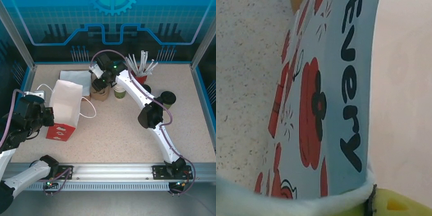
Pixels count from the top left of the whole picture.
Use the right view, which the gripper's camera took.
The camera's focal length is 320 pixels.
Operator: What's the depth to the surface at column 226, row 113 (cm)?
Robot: 43.1 cm.
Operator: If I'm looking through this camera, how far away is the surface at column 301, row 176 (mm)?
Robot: 137 mm.
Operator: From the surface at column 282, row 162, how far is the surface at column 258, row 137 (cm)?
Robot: 25.0 cm.
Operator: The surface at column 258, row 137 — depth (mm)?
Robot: 420 mm.
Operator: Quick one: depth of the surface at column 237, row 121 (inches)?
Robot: 16.8 in.
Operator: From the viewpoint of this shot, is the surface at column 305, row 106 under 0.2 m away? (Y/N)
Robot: Y.
